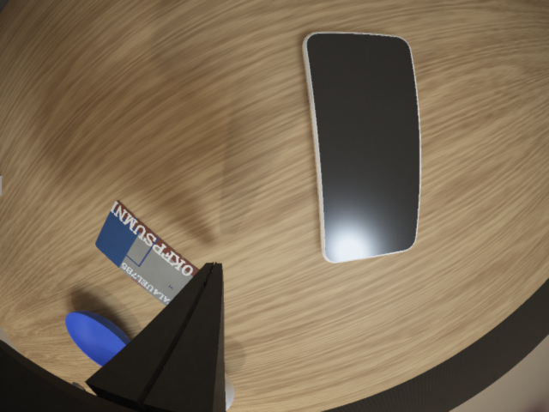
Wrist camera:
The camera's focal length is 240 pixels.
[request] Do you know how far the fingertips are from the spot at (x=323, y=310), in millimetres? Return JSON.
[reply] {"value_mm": 95}
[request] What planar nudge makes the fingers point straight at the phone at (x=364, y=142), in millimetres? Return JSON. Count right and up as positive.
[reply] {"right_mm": 90, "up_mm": 76}
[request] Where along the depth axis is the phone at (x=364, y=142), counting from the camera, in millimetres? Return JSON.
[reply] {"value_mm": 133}
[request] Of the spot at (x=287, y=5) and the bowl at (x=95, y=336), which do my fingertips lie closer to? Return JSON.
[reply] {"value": "spot at (x=287, y=5)"}
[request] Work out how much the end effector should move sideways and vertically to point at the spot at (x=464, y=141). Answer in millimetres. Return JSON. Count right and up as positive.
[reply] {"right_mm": 180, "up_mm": 85}
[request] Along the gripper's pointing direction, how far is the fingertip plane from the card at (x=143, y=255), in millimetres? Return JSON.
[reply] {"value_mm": 17}
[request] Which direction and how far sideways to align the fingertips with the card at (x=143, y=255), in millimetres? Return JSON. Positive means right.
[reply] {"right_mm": -63}
